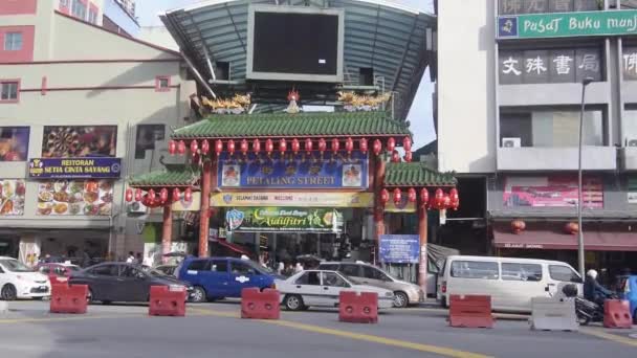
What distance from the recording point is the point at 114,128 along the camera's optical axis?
35.9 meters

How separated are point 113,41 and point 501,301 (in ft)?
86.6

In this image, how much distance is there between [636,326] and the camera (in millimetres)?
18375

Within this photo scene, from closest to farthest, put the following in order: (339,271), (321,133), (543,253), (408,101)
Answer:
(339,271) → (321,133) → (543,253) → (408,101)

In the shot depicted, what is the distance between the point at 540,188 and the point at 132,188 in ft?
62.0

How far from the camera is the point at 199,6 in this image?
108 ft

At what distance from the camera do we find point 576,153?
1175 inches

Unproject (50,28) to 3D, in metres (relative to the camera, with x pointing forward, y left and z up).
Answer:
(37.62, 15.01, 8.43)

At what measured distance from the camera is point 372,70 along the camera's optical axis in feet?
111

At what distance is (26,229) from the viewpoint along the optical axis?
3541cm

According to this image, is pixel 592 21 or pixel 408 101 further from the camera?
pixel 408 101

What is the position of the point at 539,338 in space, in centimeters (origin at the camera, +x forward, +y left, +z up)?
(1422, -467, -339)

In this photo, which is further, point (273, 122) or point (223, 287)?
point (273, 122)

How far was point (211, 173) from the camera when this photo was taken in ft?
93.9

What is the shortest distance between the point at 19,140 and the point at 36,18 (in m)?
7.11

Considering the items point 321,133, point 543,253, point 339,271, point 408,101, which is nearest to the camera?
point 339,271

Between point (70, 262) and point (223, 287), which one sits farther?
point (70, 262)

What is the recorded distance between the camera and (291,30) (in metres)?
31.4

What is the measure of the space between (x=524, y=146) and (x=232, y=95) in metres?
14.4

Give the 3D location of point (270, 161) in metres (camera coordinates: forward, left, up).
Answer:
(28.27, 2.01, 0.73)

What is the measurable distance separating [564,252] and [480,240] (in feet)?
13.3

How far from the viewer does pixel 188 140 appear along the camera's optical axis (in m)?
28.1

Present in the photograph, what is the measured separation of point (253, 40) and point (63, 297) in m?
16.9
